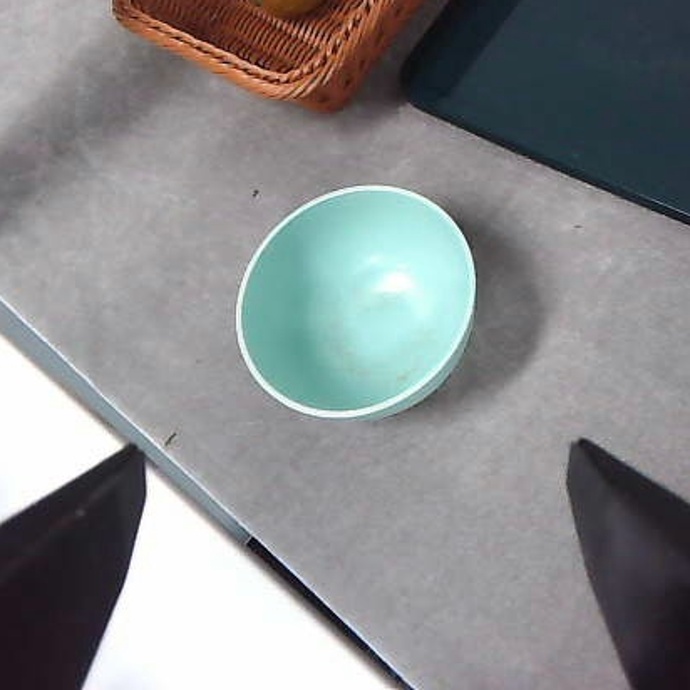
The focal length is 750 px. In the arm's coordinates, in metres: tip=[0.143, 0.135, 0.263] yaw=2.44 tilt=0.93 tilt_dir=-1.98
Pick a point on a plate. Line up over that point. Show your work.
Plate: at (645, 54)
Spot straight below the gripper: (556, 614)
Offset right in the picture ~ 0.083 m
Offset up in the picture ~ 0.283 m
Picture right, in the arm's axes = (cos(yaw), sin(yaw)) = (cos(2.44), sin(2.44)) = (-0.764, 0.645)
Picture up, in the arm's axes = (-sin(yaw), cos(yaw)) = (-0.645, -0.764)
Move = offset right * picture right + offset up * picture up = 0.083 * (-0.764, 0.645) + 0.283 * (-0.645, -0.764) = (-0.246, -0.163) m
New position = tip + move = (0.143, 0.135) + (-0.246, -0.163) = (-0.103, -0.028) m
Length of the move = sqrt((-0.246)**2 + (-0.163)**2) = 0.295 m
Lined up before moving (within 0.02 m)? 0.295 >= 0.02, so no
